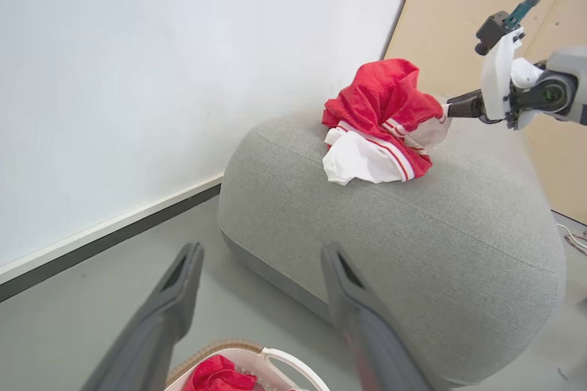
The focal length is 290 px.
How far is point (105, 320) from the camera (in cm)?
52.3
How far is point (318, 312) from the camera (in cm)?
55.9
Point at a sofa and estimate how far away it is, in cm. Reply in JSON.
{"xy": [409, 238], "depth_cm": 39.9}
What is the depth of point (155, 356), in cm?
6.8
